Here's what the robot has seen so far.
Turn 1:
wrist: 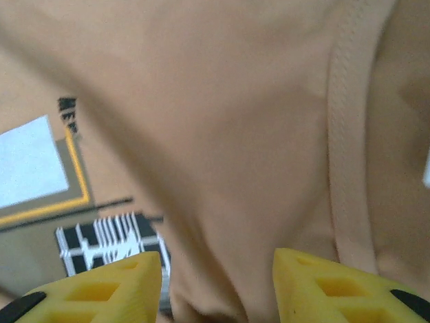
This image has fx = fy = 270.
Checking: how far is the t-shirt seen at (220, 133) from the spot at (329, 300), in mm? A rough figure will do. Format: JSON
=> {"answer_mm": 76}
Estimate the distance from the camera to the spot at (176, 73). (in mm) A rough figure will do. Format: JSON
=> {"answer_mm": 121}
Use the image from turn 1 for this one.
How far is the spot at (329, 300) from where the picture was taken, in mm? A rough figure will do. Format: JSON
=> {"answer_mm": 60}
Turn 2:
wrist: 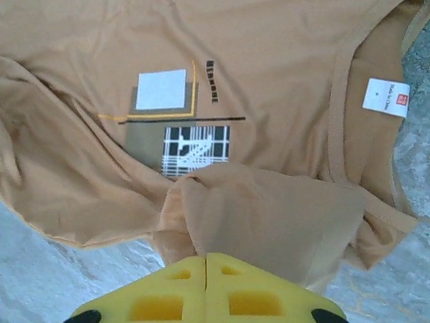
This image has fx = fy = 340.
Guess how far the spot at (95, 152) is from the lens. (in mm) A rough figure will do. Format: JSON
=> {"answer_mm": 396}
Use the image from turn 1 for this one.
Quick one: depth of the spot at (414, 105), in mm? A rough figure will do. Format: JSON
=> {"answer_mm": 95}
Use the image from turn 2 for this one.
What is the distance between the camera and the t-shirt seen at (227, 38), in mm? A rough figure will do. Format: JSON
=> {"answer_mm": 348}
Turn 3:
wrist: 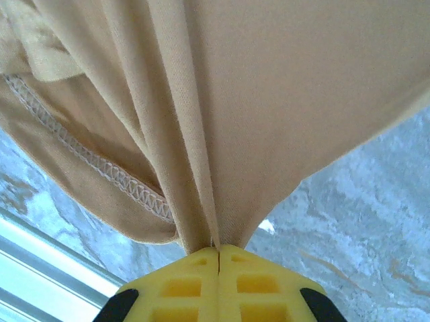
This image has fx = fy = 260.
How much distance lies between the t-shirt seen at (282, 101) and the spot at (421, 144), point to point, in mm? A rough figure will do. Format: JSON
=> {"answer_mm": 56}
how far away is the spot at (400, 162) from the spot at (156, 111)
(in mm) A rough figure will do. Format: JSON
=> {"answer_mm": 96}
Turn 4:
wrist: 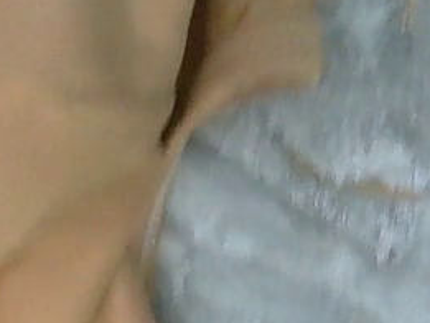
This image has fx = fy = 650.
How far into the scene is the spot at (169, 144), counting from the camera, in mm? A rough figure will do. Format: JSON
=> {"answer_mm": 143}
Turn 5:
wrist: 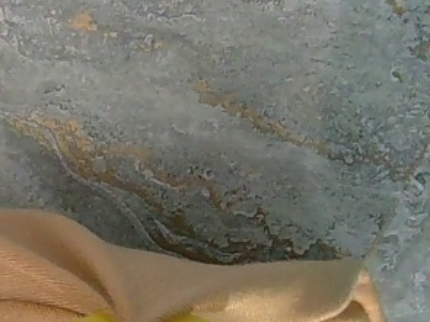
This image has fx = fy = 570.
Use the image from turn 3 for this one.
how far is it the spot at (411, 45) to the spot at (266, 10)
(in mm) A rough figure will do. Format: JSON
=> {"answer_mm": 51}
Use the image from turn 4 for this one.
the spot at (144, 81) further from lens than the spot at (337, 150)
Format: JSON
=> {"answer": false}
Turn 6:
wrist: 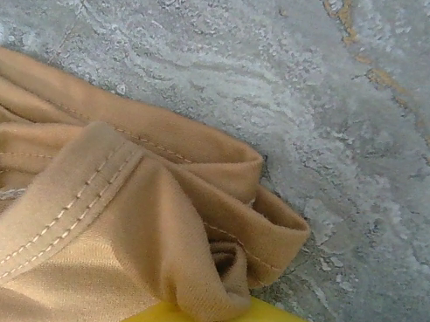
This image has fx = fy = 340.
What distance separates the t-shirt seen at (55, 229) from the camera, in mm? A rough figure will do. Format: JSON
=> {"answer_mm": 79}
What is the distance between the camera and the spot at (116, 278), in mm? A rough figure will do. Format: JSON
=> {"answer_mm": 80}
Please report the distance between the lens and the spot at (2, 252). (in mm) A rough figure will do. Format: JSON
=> {"answer_mm": 83}
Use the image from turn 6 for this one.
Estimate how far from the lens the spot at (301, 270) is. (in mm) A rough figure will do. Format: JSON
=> {"answer_mm": 86}
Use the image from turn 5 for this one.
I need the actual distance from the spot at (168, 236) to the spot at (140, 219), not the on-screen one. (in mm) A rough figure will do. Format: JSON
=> {"answer_mm": 11}
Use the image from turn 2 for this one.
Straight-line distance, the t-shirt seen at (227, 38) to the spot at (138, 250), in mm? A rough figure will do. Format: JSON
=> {"answer_mm": 244}
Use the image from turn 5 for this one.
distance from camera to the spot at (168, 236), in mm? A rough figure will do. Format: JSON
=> {"answer_mm": 197}
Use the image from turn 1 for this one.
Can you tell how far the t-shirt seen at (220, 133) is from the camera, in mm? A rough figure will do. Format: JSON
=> {"answer_mm": 118}
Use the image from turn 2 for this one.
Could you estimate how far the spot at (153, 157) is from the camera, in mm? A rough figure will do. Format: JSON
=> {"answer_mm": 371}
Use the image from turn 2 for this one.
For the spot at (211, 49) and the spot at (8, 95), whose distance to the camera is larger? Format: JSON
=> {"answer": "spot at (8, 95)"}
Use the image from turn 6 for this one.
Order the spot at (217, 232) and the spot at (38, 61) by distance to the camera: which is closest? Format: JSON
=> {"answer": "spot at (217, 232)"}
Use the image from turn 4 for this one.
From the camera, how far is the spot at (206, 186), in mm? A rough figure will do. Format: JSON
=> {"answer_mm": 157}
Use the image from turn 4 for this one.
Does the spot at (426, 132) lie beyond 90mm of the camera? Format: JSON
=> {"answer": true}
